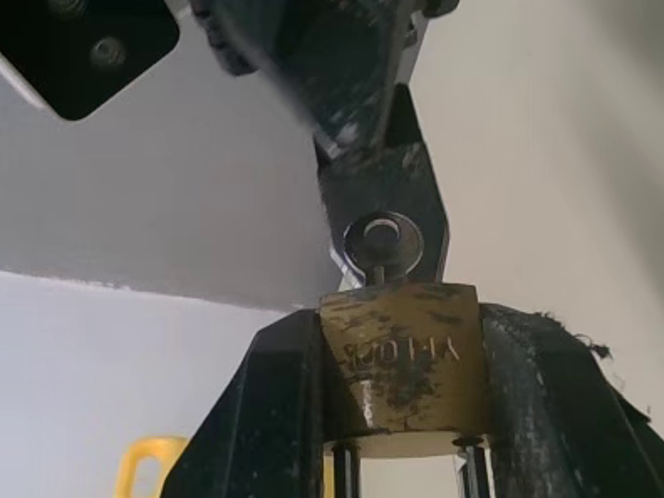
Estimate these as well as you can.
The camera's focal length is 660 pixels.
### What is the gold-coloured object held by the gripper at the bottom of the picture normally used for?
It is a padlock, used to fasten things such as gates or lockers so that others can't open them.

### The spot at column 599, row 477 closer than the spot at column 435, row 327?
Yes

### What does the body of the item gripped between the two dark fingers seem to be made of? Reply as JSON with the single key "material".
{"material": "metal"}

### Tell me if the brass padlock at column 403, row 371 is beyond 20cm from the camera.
No

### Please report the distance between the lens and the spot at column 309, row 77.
Around 9.4cm

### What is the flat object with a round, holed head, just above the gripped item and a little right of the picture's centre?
A key

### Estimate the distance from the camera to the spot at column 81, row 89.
Around 16.5cm

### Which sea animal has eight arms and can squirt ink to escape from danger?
An octopus

